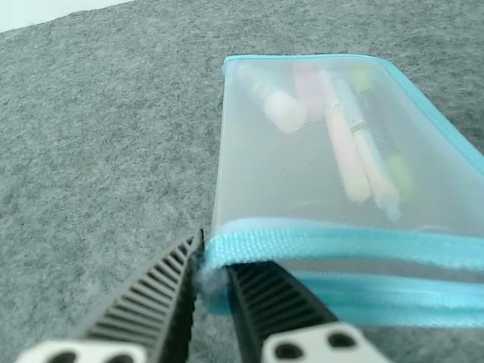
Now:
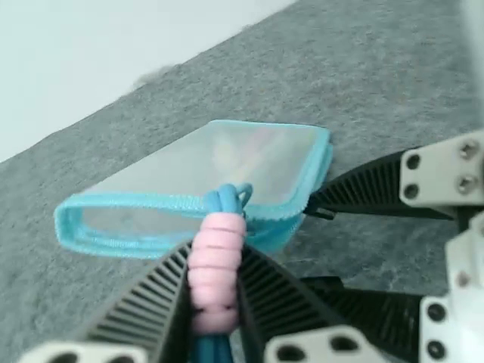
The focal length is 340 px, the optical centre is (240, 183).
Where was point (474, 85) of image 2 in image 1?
out of view
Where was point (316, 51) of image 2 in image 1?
out of view
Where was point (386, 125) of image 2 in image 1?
out of view
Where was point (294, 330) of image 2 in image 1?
on the gripper
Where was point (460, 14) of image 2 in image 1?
out of view
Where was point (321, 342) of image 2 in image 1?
on the gripper
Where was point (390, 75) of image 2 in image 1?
out of view
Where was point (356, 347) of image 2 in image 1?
on the gripper
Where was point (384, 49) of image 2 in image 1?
out of view
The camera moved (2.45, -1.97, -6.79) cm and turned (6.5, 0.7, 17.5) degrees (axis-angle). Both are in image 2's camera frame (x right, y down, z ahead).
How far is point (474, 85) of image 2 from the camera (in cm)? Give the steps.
Same point in image 1: out of view, so can't triangulate
Estimated depth ≈ 27.6 cm
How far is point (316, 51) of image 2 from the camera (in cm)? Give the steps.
Same point in image 1: out of view, so can't triangulate
Estimated depth ≈ 35.7 cm
